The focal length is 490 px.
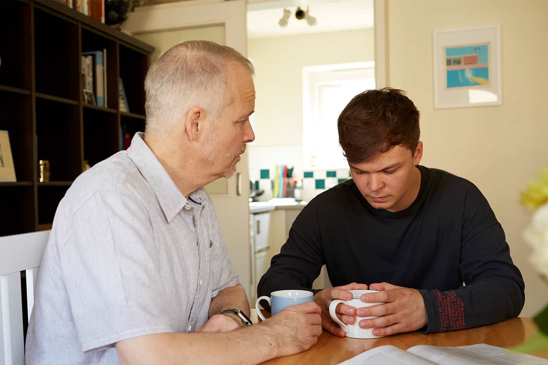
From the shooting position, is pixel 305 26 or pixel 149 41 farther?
pixel 305 26

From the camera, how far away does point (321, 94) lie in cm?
518

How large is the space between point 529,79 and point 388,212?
188 centimetres

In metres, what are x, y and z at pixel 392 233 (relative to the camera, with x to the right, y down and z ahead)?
(0.37, 0.16, 1.52)

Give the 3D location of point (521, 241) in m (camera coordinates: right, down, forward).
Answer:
(1.43, 0.34, 2.86)

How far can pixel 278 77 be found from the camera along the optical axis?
5152 mm

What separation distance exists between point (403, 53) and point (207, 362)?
265cm

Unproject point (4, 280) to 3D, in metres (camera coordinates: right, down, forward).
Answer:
(-0.48, 0.18, 0.88)

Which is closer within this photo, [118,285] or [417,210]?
[118,285]

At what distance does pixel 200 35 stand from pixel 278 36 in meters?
1.79

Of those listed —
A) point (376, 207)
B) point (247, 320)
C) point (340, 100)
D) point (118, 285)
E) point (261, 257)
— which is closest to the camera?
point (118, 285)

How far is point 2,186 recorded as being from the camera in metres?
2.22

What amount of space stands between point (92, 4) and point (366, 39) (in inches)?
109

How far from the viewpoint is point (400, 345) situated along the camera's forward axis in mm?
1008

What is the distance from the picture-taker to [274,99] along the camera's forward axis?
203 inches

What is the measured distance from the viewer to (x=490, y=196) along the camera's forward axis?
9.68ft

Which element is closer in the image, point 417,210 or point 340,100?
point 417,210

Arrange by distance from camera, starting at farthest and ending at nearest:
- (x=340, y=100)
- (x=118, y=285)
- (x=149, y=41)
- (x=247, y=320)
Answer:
1. (x=340, y=100)
2. (x=149, y=41)
3. (x=247, y=320)
4. (x=118, y=285)

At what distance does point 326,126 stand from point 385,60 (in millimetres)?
2139

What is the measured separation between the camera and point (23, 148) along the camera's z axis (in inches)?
93.7

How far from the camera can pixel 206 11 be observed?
3414mm

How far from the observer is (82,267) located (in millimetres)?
854

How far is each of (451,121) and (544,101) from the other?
52 centimetres
